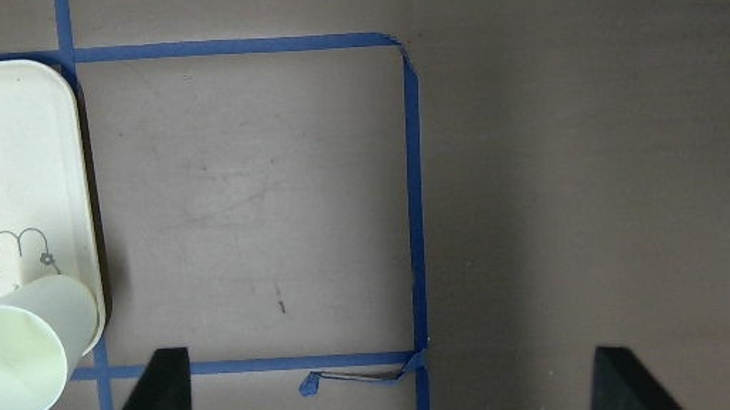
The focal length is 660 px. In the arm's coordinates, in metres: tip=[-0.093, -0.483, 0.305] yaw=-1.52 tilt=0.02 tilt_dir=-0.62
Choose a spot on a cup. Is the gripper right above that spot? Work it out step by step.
Cup: pixel (12, 352)
Where the gripper would land: (362, 161)
Gap right in the image ≈ -0.249 m
Gap up in the image ≈ -0.125 m
Image right, in the arm's axes = (cos(yaw), sin(yaw)) = (cos(-1.52), sin(-1.52)) = (0.051, -0.999)
Image up, in the arm's axes = (-sin(yaw), cos(yaw)) = (0.999, 0.051)
Move = gap right × image right + gap up × image up = -0.249 × (0.051, -0.999) + (-0.125) × (0.999, 0.051) = (-0.138, 0.242) m
New position = tip + move = (-0.093, -0.483) + (-0.138, 0.242) = (-0.231, -0.241) m
Distance to move = √((-0.138)² + 0.242²) = 0.279 m
Lined up (within 0.02 m)? 0.279 ≥ 0.02, so no
